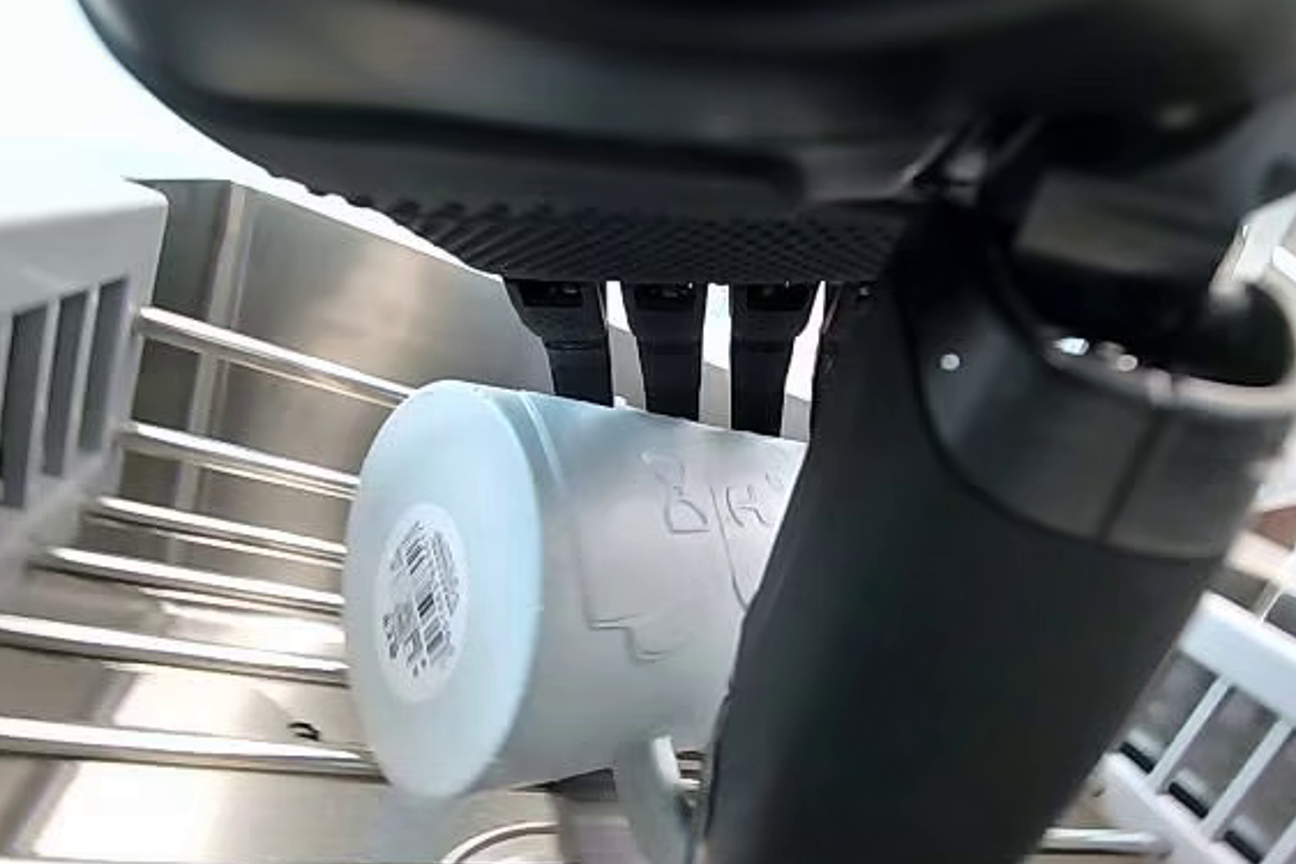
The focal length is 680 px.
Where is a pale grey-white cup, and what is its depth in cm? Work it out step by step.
Position in the image: (508, 586)
Endpoints: (515, 785), (592, 406)
Size in pixels = √((592 - 515)² + (785 - 406)²) = 387 px
Physical size ≈ 5.3 cm
Depth = focal length · physical size / size in pixels = 680 · 5.3 / 387 = 9.3 cm
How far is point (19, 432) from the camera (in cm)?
13.4
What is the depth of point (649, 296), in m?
0.116
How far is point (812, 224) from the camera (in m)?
0.063
